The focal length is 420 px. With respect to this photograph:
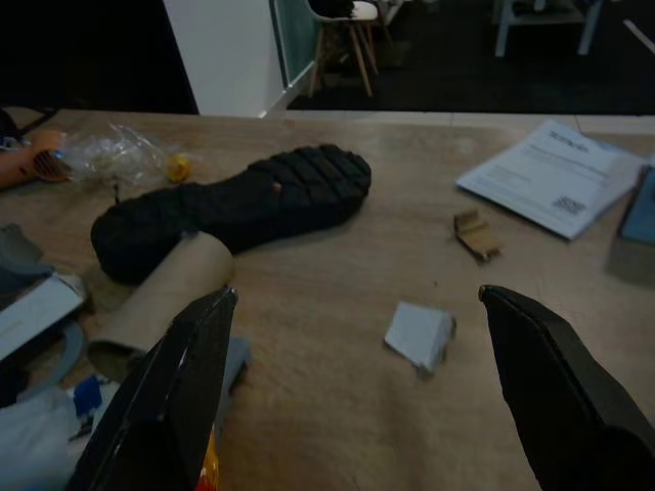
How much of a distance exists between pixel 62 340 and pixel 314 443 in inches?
7.32

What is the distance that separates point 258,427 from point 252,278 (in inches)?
4.51

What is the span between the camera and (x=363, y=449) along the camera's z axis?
8.12 inches

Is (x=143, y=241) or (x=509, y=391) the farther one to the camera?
(x=143, y=241)

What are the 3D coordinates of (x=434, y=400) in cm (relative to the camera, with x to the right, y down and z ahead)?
(5.8, 8.6, 22.1)

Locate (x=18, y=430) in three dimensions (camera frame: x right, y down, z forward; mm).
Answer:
(-143, 89, 193)

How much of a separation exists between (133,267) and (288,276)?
116 millimetres

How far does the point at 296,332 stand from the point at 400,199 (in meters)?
0.165

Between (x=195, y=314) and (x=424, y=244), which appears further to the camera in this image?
(x=424, y=244)

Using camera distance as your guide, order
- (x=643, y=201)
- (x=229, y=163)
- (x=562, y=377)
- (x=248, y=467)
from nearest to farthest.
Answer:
(x=562, y=377), (x=248, y=467), (x=643, y=201), (x=229, y=163)

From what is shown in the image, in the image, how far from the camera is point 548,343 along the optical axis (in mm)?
78

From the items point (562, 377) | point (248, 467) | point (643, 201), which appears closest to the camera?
point (562, 377)

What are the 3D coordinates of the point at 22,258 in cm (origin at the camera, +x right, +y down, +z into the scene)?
(-24.8, 1.5, 33.7)

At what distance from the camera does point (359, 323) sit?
0.879ft

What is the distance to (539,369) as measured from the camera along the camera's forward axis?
7.9 centimetres

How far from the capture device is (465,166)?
1.301 feet

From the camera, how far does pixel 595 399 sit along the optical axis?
66 millimetres

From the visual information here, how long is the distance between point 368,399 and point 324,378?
0.028 meters

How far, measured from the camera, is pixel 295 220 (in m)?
0.337

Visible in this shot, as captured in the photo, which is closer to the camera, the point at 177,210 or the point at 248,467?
the point at 248,467

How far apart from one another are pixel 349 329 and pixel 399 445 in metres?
0.078

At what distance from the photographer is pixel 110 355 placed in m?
0.233

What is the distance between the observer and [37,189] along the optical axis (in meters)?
0.457
